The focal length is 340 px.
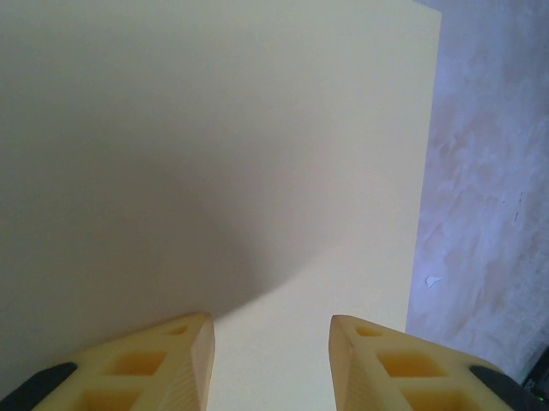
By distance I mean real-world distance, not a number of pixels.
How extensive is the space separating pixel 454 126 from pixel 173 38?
0.444 feet

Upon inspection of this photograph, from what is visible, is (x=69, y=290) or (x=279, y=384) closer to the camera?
(x=69, y=290)

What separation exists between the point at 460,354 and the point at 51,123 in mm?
94

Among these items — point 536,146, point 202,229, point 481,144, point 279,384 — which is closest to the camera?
point 202,229

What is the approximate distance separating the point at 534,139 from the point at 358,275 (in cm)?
18.9

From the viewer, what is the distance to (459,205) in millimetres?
176

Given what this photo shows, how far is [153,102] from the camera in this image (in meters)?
0.07

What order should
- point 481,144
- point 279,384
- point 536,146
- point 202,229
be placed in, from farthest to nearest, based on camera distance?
1. point 536,146
2. point 481,144
3. point 279,384
4. point 202,229

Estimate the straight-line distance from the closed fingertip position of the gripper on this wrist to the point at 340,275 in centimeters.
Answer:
4.3

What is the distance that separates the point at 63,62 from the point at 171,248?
45 mm

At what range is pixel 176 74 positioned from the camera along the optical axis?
0.07 metres

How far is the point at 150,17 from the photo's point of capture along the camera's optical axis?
0.229ft

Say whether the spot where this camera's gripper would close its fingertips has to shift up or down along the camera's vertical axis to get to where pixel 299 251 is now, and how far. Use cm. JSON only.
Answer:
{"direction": "up", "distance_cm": 2.0}

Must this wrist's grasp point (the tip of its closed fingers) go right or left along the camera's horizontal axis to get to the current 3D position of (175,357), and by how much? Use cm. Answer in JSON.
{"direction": "left", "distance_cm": 2.0}

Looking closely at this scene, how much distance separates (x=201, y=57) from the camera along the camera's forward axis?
78 mm

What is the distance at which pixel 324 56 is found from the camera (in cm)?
10.1

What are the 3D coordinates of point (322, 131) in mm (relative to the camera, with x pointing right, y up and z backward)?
(17, 24, -106)

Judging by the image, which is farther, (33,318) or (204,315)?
(204,315)

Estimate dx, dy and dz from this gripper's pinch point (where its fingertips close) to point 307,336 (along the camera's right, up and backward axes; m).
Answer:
(0.013, -0.013, -0.029)

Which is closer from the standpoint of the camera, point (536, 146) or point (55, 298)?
point (55, 298)

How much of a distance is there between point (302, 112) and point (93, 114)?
0.185 feet

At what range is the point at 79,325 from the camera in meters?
0.07

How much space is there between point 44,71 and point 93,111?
0.033 feet

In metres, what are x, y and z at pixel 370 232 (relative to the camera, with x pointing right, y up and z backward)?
(0.040, -0.009, -0.133)

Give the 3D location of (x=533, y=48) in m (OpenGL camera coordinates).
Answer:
(0.154, 0.093, -0.195)

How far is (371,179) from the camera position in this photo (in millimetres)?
126

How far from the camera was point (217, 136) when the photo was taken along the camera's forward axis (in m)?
0.09
